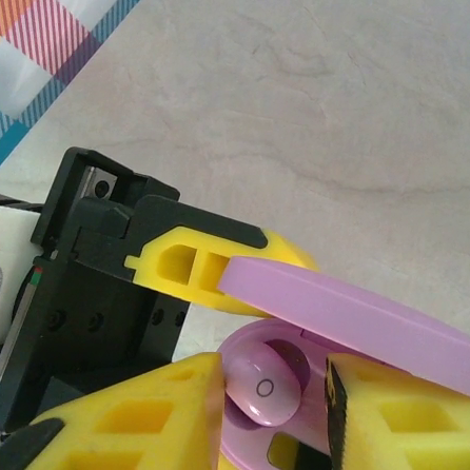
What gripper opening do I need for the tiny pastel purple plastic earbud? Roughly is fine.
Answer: I'd put it at 0.02 m.
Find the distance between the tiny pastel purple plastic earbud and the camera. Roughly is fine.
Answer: 0.09 m, roughly.
